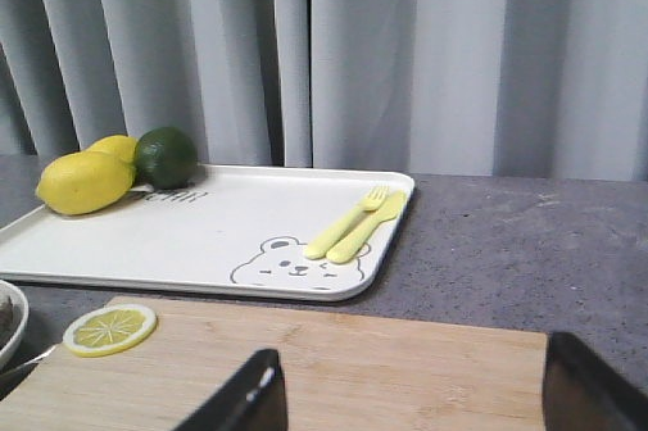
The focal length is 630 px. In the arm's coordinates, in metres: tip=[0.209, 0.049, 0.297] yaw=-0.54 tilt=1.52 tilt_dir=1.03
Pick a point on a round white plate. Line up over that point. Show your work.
Round white plate: pixel (18, 299)
Where the gripper would land: below the picture
Offset right in the picture: about -0.290 m
Offset up in the picture: about 0.295 m
Picture right, in the arm's axes = (cos(yaw), sin(yaw)) = (cos(-0.54), sin(-0.54)) = (0.858, -0.514)
Picture up, in the arm's axes = (-sin(yaw), cos(yaw)) = (0.514, 0.858)
Move = offset right * picture right + offset up * picture up = -0.290 * (0.858, -0.514) + 0.295 * (0.514, 0.858) = (-0.097, 0.402) m
New position = tip + move = (0.209, 0.049) + (-0.097, 0.402) = (0.112, 0.451) m
Length of the move = sqrt((-0.097)^2 + 0.402^2) = 0.414 m
Already lined up (within 0.02 m)? 0.414 >= 0.02, so no
